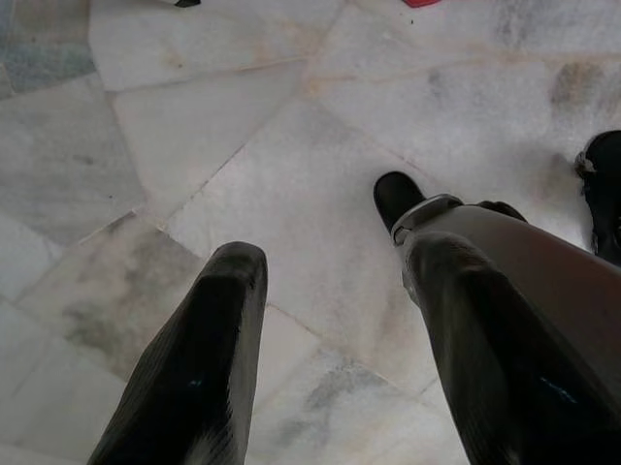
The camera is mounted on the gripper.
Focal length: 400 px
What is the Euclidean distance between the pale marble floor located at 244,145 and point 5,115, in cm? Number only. 44.5
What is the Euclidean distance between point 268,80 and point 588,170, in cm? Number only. 50.3
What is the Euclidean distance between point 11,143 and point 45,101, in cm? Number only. 10.8
